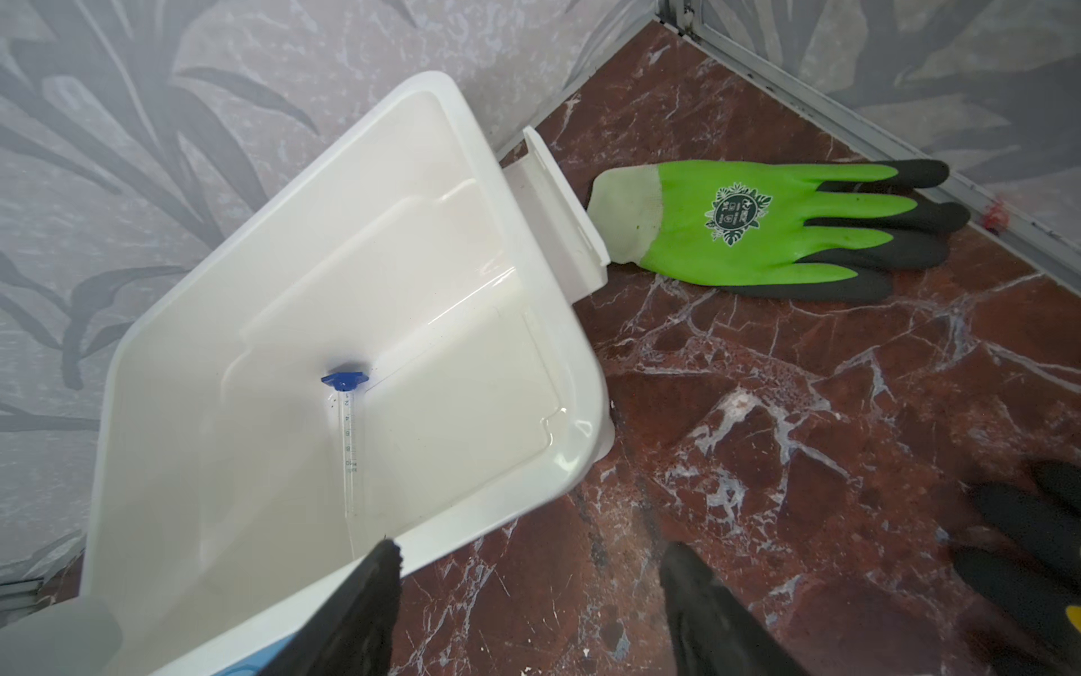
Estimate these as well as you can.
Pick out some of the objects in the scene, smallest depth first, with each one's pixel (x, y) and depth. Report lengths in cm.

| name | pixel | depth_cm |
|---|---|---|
| green and black glove | [797, 231] | 26.1 |
| clear tube with blue cap | [345, 384] | 38.7 |
| white plastic box | [393, 345] | 39.5 |

